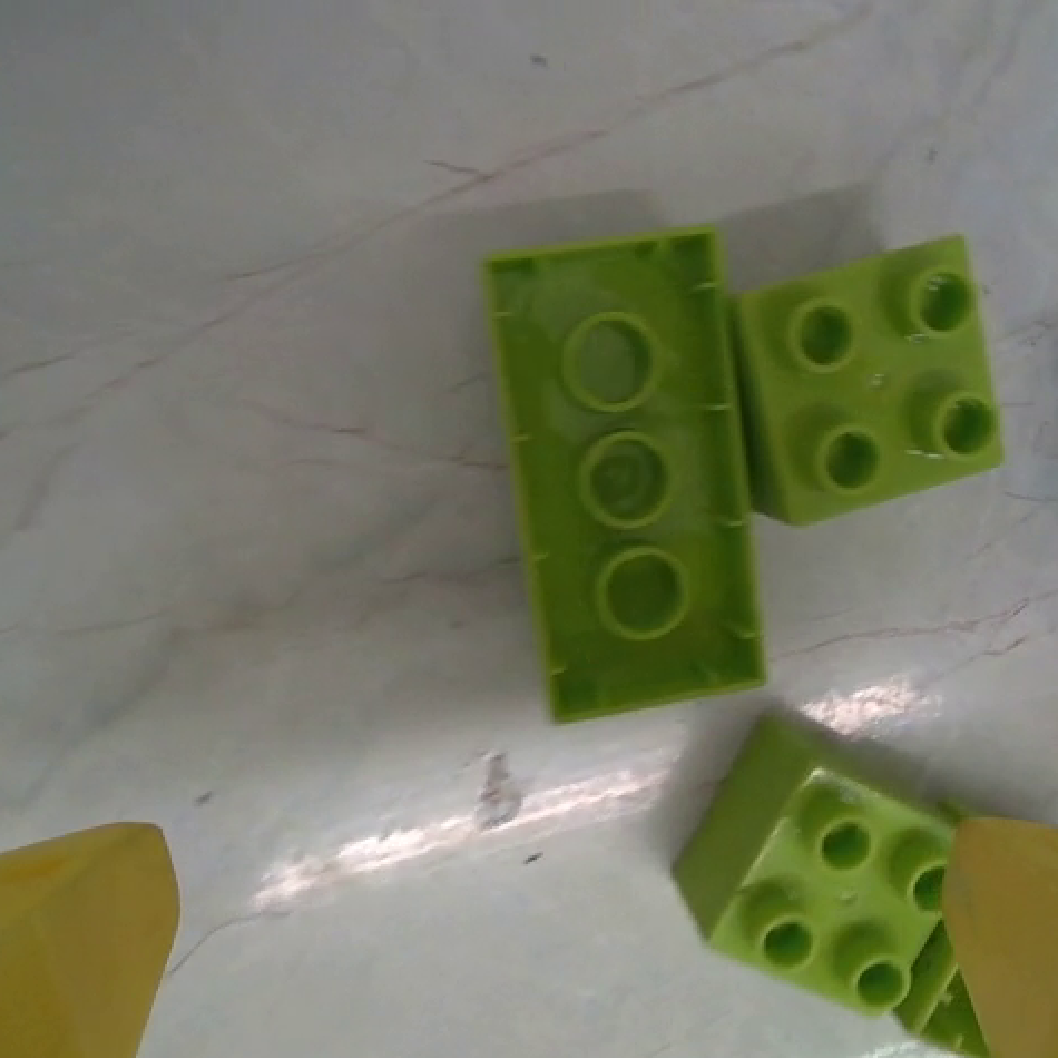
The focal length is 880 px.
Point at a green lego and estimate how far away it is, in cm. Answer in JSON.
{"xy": [611, 328], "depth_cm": 11.7}
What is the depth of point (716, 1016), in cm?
14.8
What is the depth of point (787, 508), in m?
0.115
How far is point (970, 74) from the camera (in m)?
0.128
